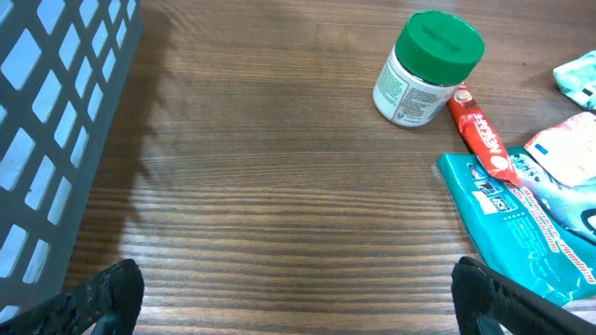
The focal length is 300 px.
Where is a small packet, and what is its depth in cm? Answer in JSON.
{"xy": [477, 129], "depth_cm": 28.7}
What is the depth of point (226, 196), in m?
0.237
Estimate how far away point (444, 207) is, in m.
0.259
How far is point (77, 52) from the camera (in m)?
0.189
